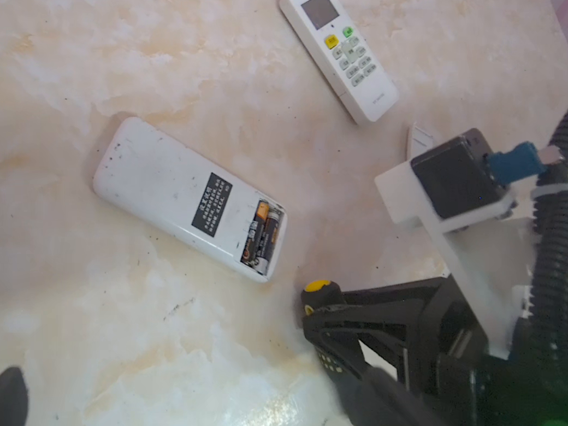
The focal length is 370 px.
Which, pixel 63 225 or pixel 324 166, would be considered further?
pixel 324 166

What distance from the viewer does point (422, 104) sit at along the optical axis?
0.416 metres

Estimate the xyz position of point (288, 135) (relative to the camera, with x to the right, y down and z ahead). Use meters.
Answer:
(0.001, -0.059, 0.305)

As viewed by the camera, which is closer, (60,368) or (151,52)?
(60,368)

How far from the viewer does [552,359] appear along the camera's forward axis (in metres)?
0.179

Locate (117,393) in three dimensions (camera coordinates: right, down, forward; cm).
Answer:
(-9.4, 9.6, 19.9)

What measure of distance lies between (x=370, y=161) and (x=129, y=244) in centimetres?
22.8

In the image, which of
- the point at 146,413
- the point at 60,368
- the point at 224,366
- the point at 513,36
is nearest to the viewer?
the point at 60,368

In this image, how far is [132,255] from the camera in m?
0.215

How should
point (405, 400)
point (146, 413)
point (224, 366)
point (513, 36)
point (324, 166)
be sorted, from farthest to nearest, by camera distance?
point (513, 36) → point (324, 166) → point (224, 366) → point (146, 413) → point (405, 400)

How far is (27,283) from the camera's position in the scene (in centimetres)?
17.8

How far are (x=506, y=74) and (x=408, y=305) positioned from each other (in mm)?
415

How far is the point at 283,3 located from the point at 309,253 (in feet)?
0.661

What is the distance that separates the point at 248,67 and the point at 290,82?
4.1 cm

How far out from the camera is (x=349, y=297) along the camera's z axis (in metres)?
0.272

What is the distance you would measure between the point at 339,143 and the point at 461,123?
0.181 m

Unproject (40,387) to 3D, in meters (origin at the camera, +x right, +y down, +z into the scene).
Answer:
(-0.128, 0.087, 0.176)

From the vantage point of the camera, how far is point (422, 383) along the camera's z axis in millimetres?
211

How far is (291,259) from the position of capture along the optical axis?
286mm

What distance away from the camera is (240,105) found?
0.926 ft

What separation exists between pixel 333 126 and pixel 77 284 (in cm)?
24.0

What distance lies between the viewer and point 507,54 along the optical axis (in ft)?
1.768
